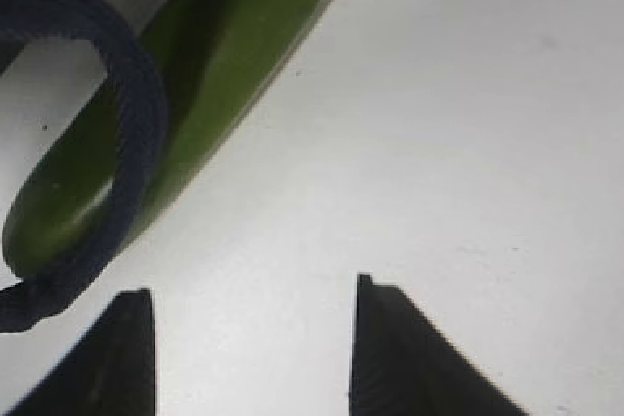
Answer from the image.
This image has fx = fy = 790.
<question>To get the cucumber located at (223, 29) straight ahead of the gripper, up or down in its camera view? Answer in JSON.</question>
<answer>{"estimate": "up"}</answer>
<question>Tell me the sideways offset of the cucumber located at (223, 29) relative to the end effector. Measure in m. Answer in JSON. Positive means right.</question>
<answer>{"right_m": -0.006}</answer>
<question>The cucumber located at (223, 29): still ahead of the fingertips after they advance 0.2 m in the direction they face? Answer in JSON.</question>
<answer>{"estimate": false}</answer>
